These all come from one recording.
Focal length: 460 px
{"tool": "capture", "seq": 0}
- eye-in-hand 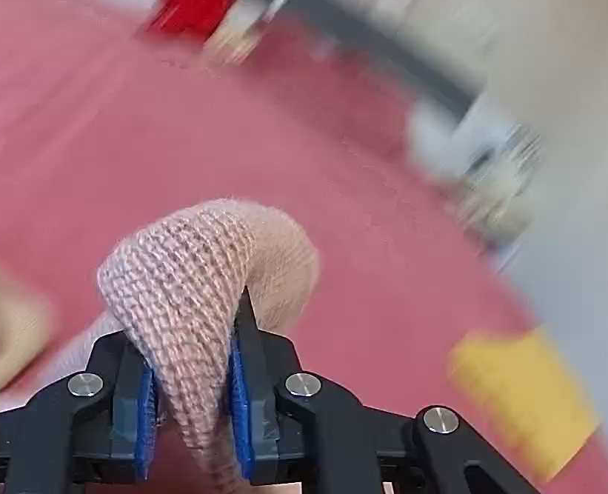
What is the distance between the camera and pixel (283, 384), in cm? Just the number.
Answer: 8.0
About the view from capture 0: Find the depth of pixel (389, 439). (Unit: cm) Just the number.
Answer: 7.2
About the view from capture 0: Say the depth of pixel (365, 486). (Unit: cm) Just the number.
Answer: 5.7
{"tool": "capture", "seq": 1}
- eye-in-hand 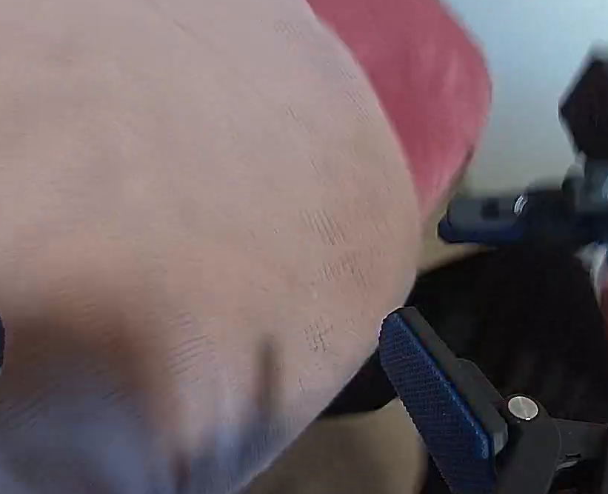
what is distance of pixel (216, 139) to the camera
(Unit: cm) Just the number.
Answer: 18.3
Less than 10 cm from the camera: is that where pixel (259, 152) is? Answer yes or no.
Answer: no
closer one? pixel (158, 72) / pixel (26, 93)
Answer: pixel (26, 93)
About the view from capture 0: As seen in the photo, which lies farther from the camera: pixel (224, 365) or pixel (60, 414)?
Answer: pixel (224, 365)
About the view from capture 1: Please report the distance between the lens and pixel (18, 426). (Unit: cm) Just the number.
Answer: 10.5
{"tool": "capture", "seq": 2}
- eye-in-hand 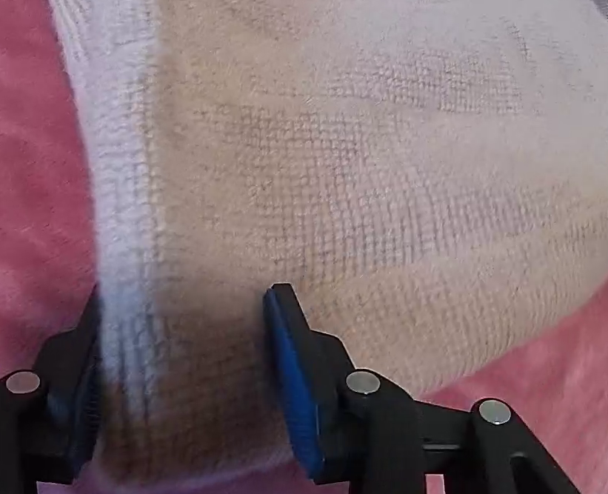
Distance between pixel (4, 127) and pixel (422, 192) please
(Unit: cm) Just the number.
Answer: 13.3
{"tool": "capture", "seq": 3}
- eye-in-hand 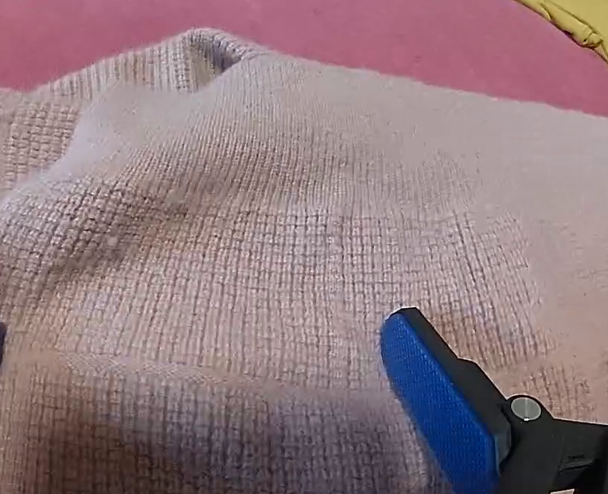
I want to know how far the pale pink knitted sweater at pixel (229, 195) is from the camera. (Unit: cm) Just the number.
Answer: 12.5
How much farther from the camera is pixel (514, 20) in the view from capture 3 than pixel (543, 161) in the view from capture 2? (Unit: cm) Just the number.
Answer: 18.2
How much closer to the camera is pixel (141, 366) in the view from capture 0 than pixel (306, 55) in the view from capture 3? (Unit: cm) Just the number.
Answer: 15.0
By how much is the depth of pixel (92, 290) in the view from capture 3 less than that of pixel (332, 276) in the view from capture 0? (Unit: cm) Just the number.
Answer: 46.9
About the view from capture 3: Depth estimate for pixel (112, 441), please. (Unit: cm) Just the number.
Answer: 8.3
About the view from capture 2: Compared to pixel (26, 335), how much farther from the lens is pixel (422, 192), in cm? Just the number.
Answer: 4.3
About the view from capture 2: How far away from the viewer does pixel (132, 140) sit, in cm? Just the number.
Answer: 10.6
